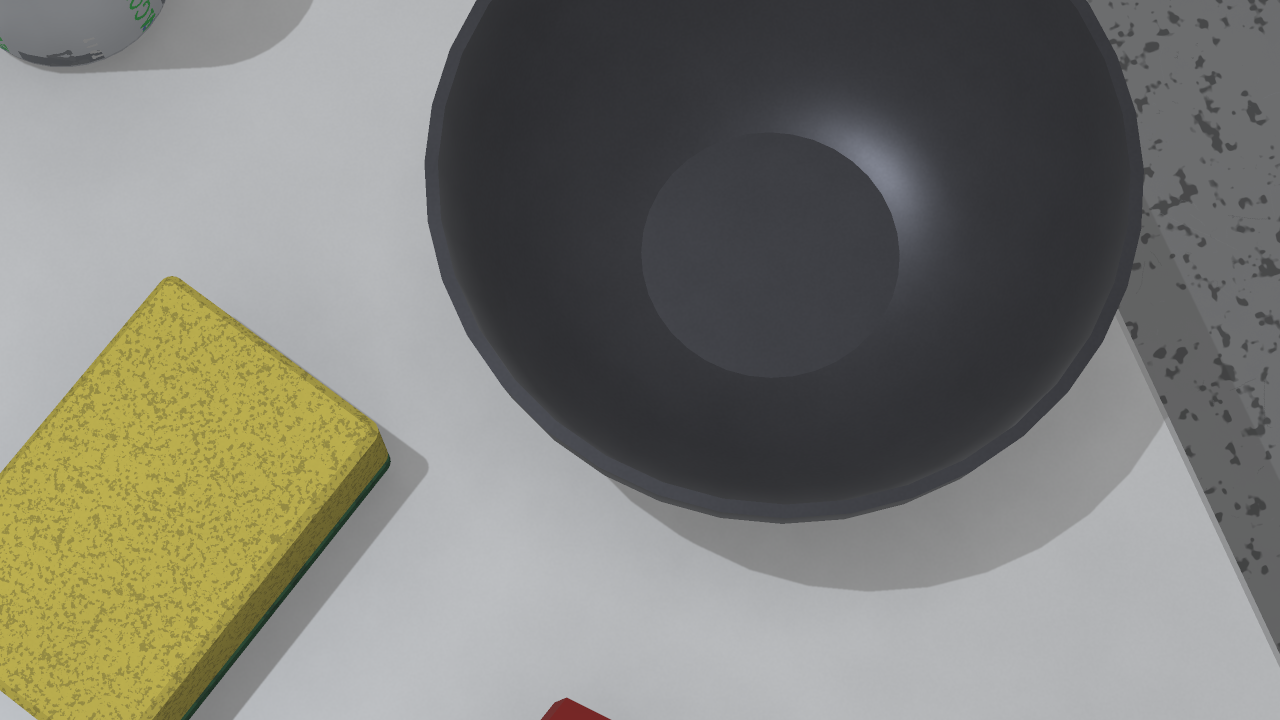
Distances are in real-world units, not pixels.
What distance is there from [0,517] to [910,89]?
0.240m

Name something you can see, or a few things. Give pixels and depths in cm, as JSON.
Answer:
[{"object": "bowl", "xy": [784, 234], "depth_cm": 61.3}]

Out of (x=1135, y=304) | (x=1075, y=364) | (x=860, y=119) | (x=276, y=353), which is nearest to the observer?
(x=1075, y=364)

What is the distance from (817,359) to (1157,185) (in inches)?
32.83

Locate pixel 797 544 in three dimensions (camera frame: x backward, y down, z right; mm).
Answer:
(-595, 44, 38)

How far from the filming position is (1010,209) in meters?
0.598

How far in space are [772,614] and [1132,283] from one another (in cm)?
83.0

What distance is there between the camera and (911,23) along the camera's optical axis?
0.606 metres

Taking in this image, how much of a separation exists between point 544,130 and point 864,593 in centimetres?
13.5

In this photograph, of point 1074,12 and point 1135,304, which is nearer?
point 1074,12

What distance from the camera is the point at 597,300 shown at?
23.80 inches

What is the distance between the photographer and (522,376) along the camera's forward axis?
561 millimetres

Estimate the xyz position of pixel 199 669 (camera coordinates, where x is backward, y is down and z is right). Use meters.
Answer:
(-0.562, 0.070, -0.100)

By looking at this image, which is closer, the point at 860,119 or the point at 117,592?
the point at 117,592

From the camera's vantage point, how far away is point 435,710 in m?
0.584

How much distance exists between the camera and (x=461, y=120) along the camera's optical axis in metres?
0.571

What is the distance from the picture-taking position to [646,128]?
617 millimetres

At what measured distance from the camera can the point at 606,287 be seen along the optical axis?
0.606 m
